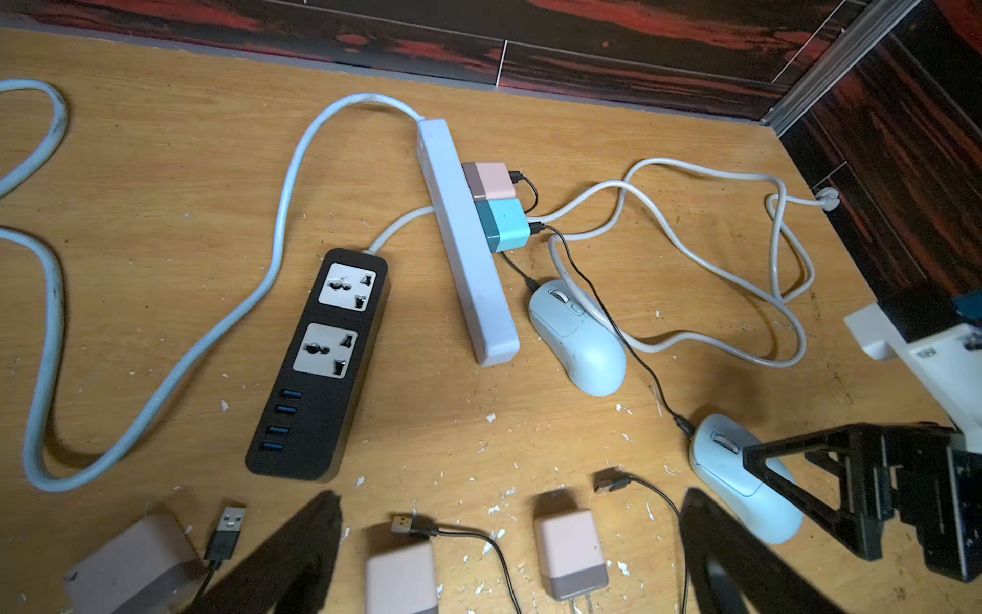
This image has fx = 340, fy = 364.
Please, the length of the blue mouse at (588, 348)? Answer in mm. No need to be exact. about 104 millimetres
Compute the depth of the white power strip at (472, 265) in camera coordinates. Answer in mm. No need to be exact. about 276 millimetres
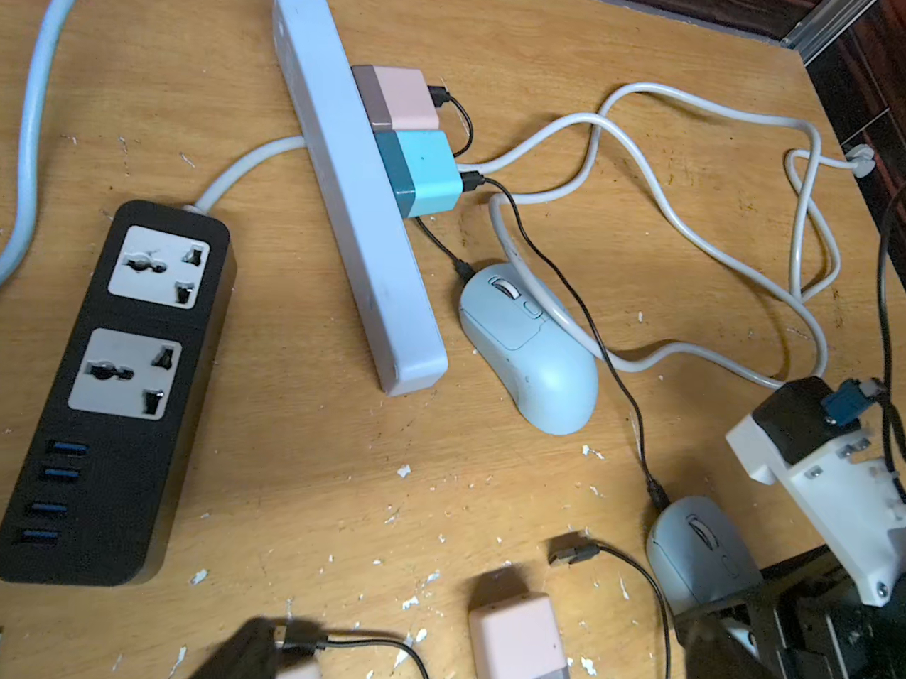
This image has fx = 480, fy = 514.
Compute the depth of the blue mouse at (541, 364) in camera coordinates. Answer in mm. No need to be exact. about 272 millimetres
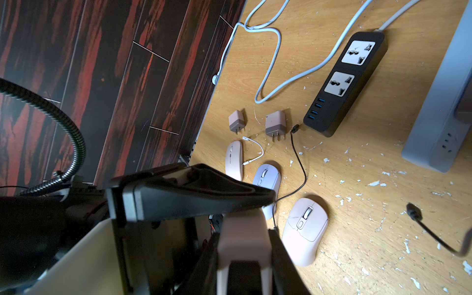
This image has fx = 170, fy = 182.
Compute the depth of the black power strip in camera coordinates. Answer in mm. No need to be exact. about 255 millimetres
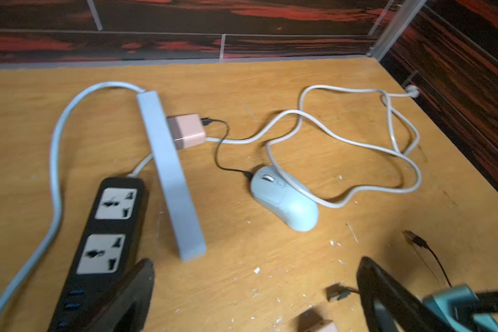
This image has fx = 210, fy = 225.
Compute the depth of the mouse in camera coordinates. Answer in mm. No need to be exact. about 278 millimetres
